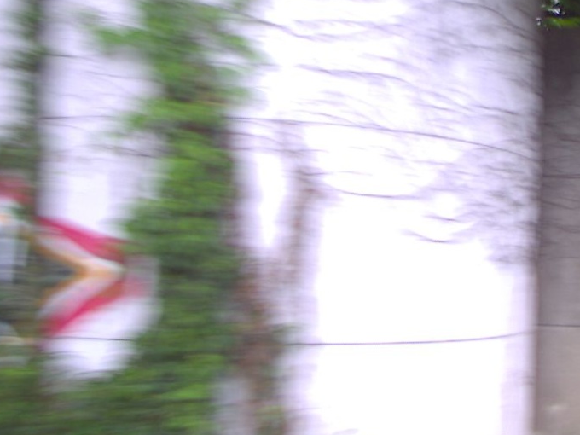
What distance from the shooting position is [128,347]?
5852 mm

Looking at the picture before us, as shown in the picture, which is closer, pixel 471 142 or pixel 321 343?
pixel 321 343

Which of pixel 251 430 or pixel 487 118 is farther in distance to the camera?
pixel 487 118

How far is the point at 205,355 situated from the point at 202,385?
1.20 ft

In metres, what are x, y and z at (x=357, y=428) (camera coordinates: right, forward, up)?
(0.49, 6.06, -1.48)

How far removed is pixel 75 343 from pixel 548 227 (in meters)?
4.89

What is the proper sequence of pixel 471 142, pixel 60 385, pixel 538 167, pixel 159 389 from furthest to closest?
pixel 538 167, pixel 471 142, pixel 60 385, pixel 159 389

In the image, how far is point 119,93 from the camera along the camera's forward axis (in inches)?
245

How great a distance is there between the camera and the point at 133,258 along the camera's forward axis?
5.97 metres

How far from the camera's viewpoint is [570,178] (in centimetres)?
854

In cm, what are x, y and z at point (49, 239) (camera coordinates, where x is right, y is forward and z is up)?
(-173, 645, -16)

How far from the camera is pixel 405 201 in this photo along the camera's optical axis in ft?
20.6

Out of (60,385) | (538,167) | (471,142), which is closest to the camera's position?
(60,385)

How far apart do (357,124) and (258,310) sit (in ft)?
4.86

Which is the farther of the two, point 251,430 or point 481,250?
point 481,250

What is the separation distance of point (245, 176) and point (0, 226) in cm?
201

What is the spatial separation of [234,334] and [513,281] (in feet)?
8.53

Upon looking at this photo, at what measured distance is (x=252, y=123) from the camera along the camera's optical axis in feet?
19.9

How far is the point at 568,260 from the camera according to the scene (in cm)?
847

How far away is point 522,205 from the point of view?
282 inches

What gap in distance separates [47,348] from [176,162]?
1.85 meters

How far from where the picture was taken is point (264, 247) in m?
6.03

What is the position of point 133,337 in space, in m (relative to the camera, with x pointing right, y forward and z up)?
(-1.06, 5.91, -0.79)
